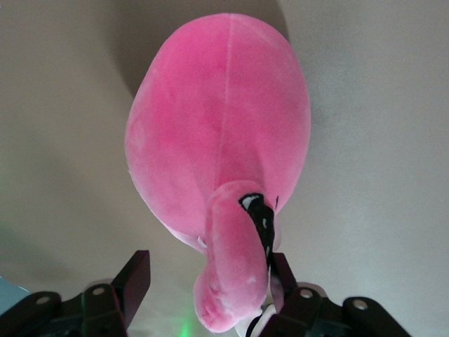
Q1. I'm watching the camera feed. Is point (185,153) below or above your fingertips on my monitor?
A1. Above

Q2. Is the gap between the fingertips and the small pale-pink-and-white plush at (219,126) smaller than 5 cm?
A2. Nope

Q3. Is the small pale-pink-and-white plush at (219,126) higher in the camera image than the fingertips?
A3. Yep

